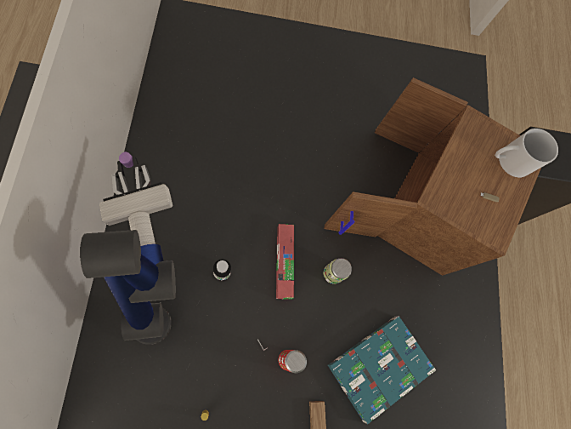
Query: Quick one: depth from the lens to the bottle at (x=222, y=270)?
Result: The depth is 43.2 inches.
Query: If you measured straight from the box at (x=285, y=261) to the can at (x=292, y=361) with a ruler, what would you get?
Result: 11.0 inches
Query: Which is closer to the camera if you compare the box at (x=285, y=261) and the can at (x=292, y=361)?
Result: The can, it seems.
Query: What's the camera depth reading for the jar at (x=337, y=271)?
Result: I'd estimate 45.1 inches.
